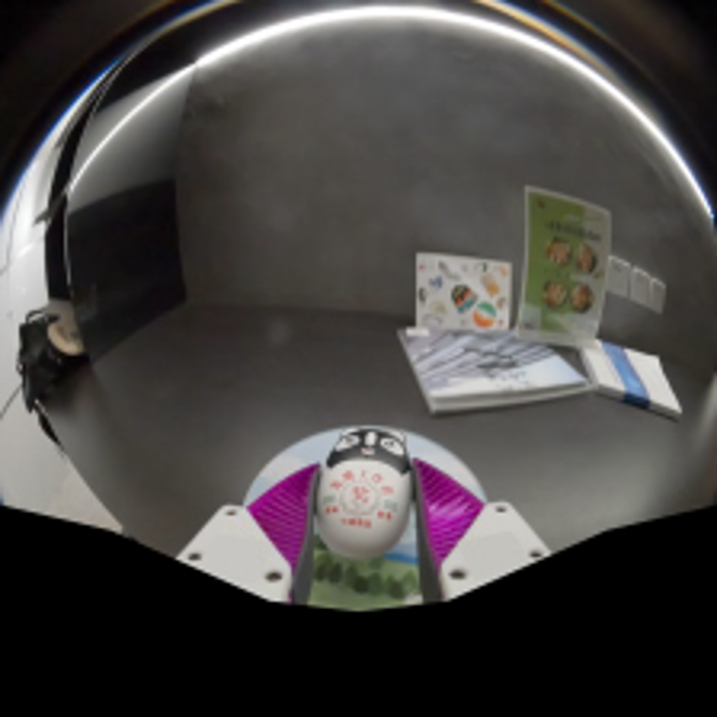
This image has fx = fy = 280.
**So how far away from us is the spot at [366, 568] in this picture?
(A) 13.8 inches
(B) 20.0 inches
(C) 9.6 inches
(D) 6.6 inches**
D

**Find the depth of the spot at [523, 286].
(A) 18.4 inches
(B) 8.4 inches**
A

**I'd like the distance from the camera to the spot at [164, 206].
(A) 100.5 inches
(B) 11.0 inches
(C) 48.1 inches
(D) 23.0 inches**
D

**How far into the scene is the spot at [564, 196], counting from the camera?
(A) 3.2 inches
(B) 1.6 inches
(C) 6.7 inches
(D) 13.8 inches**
D

